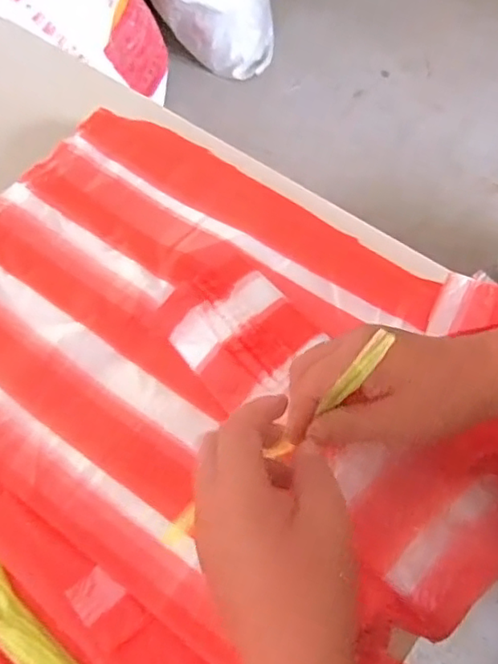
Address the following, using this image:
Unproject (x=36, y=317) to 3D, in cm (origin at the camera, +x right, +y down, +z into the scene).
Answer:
(-17.2, -1.2, 51.5)

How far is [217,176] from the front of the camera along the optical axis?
0.585 m

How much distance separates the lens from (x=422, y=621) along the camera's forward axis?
386 mm

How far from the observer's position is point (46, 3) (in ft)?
3.163

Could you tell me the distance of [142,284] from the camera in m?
0.516

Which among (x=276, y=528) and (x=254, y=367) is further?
(x=254, y=367)

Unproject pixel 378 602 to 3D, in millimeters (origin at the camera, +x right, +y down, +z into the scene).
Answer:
(85, 175, 394)

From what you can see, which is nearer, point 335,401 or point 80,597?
point 335,401

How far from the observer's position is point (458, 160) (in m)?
1.152

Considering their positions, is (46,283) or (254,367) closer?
(254,367)

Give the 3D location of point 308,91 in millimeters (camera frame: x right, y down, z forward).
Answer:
(129, -509, 1287)

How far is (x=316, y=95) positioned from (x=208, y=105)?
0.232 meters

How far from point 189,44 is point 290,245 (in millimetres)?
925

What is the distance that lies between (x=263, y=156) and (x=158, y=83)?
0.239 m

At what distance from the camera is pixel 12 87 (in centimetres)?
73.2

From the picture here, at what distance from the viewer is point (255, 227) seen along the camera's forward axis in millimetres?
540

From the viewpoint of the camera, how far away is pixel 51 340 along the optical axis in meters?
0.507

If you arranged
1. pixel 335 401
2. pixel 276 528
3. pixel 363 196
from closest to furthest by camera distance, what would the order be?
pixel 276 528 < pixel 335 401 < pixel 363 196

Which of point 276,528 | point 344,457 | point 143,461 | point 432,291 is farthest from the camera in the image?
point 432,291

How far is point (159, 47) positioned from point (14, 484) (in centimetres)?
96.6

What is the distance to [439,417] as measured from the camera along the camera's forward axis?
360mm

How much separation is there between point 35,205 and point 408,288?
1.096ft

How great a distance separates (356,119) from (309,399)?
1.016 metres
